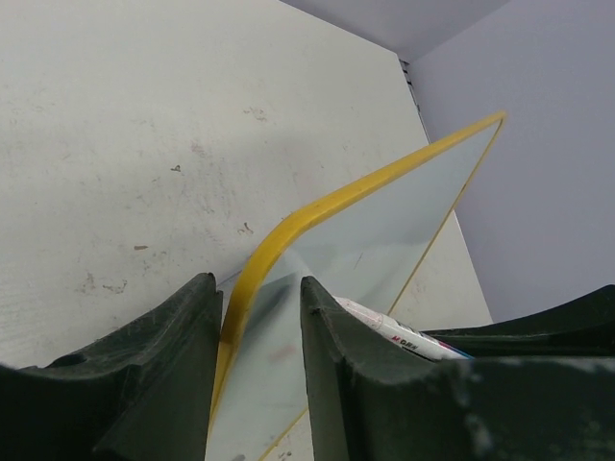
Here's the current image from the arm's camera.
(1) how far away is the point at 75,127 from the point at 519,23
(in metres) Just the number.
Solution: 0.88
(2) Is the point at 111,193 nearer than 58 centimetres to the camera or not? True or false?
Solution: True.
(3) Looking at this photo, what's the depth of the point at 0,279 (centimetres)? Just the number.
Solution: 26
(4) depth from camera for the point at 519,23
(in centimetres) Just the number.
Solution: 87
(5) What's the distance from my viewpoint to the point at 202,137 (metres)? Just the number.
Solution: 0.43
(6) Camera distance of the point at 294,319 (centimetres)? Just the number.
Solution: 19
